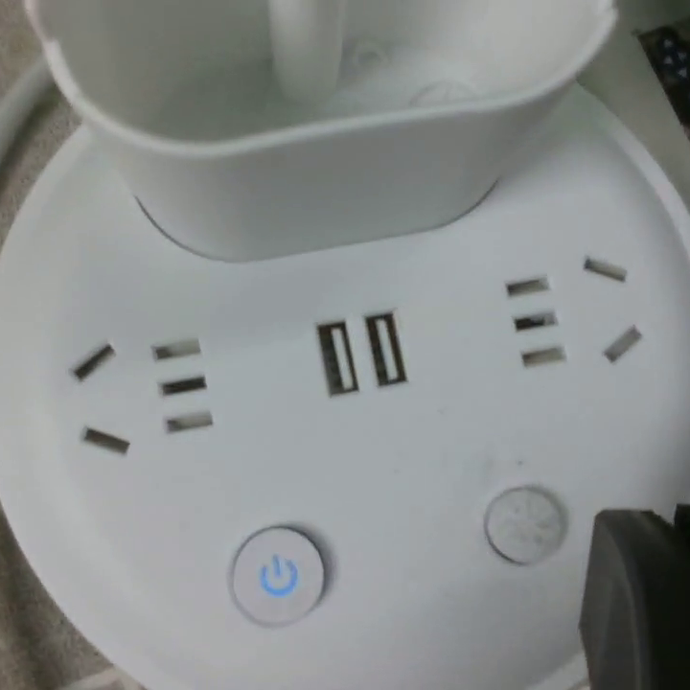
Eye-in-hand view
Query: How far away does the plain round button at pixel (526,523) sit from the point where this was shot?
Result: 6 inches
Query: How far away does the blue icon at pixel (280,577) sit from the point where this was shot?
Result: 6 inches
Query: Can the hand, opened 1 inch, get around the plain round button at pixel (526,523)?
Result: yep
